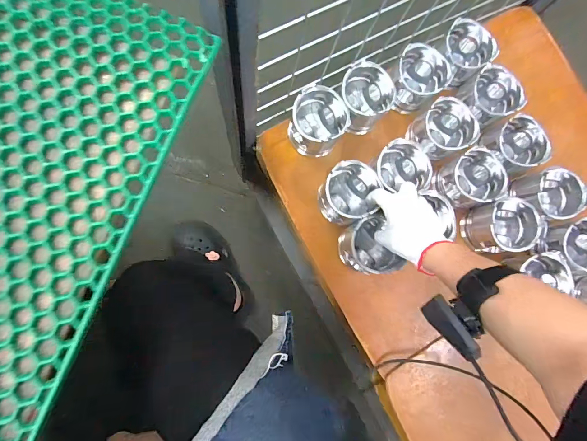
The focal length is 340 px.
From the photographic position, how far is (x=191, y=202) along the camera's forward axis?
824mm

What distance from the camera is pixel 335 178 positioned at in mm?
576

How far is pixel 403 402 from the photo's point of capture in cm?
56.2

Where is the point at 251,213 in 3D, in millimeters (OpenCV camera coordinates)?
(-108, -18, 865)

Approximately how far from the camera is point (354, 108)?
1.783 feet

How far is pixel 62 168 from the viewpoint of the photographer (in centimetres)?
18.3

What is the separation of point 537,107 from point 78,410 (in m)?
1.054

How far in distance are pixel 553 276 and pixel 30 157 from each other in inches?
27.55

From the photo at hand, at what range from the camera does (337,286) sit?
0.581 meters

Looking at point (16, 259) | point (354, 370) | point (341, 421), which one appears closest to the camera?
point (16, 259)

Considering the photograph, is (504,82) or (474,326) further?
(504,82)

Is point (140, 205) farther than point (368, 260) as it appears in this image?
No

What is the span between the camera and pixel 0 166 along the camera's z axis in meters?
0.179

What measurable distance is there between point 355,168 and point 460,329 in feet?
0.929

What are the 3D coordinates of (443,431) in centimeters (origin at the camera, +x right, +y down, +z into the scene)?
(24.9, 34.9, 55.6)

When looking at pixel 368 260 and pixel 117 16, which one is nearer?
pixel 117 16

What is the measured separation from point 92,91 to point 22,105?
38 millimetres

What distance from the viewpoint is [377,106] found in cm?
58.9

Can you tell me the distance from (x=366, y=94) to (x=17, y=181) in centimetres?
53.7

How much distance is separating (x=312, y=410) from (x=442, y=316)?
0.175m

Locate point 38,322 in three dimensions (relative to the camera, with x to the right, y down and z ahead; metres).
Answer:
(-0.130, 0.052, 0.171)

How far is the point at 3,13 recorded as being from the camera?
0.618 feet

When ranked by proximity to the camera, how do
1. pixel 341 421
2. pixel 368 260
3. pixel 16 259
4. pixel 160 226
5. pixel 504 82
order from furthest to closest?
pixel 160 226 → pixel 504 82 → pixel 368 260 → pixel 341 421 → pixel 16 259
